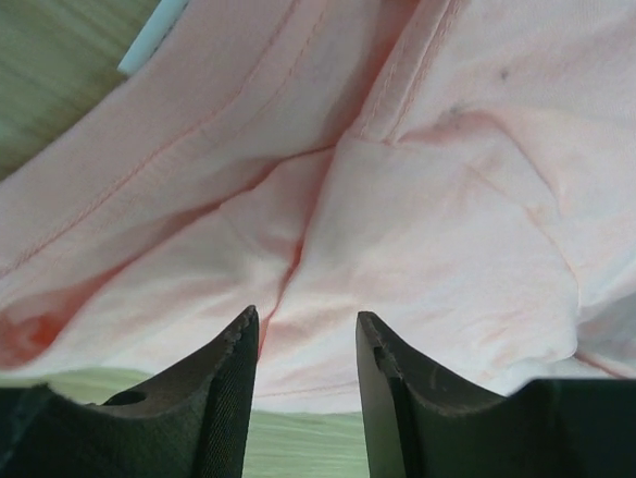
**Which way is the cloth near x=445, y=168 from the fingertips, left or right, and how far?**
4.2 centimetres right.

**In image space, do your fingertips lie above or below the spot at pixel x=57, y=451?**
In the photo, the fingertips are above the spot at pixel x=57, y=451.

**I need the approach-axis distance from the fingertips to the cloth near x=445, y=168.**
2.3 centimetres in the pointing direction.

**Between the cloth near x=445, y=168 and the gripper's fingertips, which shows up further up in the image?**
In the image, the cloth near x=445, y=168 appears further up.

